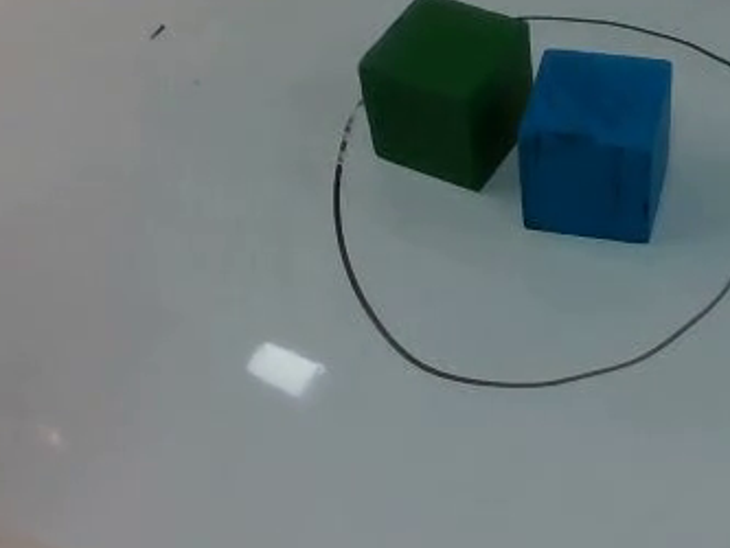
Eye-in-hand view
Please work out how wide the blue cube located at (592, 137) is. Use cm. 5.3
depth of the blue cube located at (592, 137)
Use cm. 46.2
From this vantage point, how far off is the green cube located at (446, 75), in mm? 489
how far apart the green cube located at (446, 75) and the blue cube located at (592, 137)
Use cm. 6.5
